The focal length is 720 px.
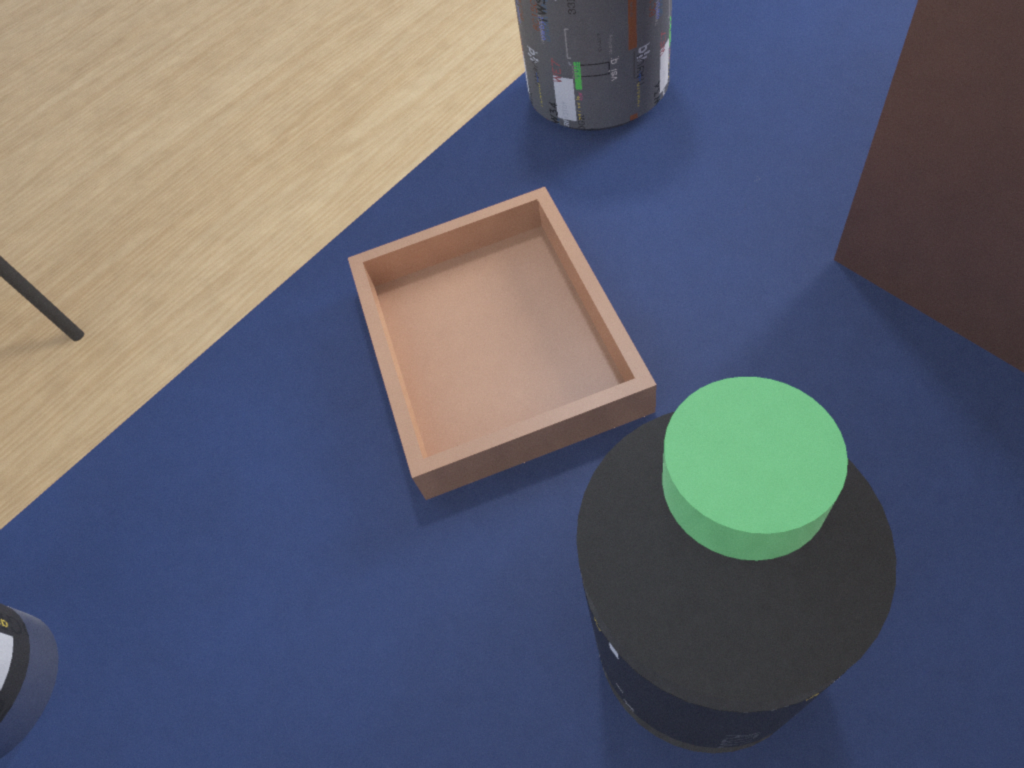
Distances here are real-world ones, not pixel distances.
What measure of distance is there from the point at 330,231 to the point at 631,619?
157.0 cm

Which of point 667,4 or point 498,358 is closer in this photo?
point 498,358

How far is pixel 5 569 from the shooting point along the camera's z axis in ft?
0.953

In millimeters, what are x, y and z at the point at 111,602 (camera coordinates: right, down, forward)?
(-153, 84, 276)

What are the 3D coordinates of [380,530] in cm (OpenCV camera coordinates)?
(-5.0, 5.6, 27.5)

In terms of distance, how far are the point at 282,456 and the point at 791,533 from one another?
0.231m

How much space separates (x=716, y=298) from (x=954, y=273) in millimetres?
87

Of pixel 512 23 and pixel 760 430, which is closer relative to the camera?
pixel 760 430

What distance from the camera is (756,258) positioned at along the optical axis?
12.49 inches

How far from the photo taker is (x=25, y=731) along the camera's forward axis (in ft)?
0.827

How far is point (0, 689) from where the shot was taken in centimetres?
23.9

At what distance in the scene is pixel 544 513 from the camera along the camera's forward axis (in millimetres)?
268

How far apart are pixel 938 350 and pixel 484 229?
19.5 centimetres

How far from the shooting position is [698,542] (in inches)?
5.10

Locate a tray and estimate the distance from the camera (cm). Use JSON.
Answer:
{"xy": [496, 343], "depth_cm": 31.0}

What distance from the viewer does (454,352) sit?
0.311 m

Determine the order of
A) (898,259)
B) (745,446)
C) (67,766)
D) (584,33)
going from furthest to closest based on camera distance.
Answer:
(584,33) → (898,259) → (67,766) → (745,446)

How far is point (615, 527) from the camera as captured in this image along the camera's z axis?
15.1 centimetres
